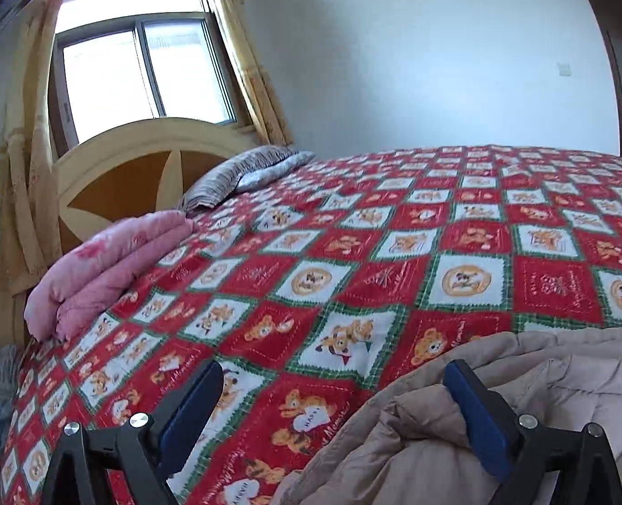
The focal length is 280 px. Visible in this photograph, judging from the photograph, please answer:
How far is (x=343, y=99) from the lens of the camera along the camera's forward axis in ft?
6.15

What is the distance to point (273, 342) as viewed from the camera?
0.891 ft

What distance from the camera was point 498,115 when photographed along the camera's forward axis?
136.0 cm

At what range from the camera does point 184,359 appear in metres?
0.28

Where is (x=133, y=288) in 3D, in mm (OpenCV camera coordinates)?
(-423, 73, 557)

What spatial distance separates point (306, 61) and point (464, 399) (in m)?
2.37

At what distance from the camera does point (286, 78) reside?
1.94 meters

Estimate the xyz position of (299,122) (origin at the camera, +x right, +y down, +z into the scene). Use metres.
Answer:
(-0.107, -1.092, 2.153)

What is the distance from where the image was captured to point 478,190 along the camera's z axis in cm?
46.0

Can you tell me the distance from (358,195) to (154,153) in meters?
1.04

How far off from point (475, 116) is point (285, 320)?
1891 mm

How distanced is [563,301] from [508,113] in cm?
183.9

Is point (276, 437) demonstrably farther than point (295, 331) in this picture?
No

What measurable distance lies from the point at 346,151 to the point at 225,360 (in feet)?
6.75

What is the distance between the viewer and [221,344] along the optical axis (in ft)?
0.95

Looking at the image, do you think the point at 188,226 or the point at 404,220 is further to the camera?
the point at 188,226

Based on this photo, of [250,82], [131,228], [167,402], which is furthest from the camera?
[250,82]

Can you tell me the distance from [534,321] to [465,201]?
1.026ft

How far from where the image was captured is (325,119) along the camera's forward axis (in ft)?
6.66

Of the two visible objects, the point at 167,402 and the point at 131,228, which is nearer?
the point at 167,402

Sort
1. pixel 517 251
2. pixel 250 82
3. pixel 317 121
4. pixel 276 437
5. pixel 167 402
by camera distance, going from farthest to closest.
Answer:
pixel 317 121, pixel 250 82, pixel 517 251, pixel 276 437, pixel 167 402

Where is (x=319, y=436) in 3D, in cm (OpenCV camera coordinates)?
(0.4, 12.6, 16.1)

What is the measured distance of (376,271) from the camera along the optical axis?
1.081 ft
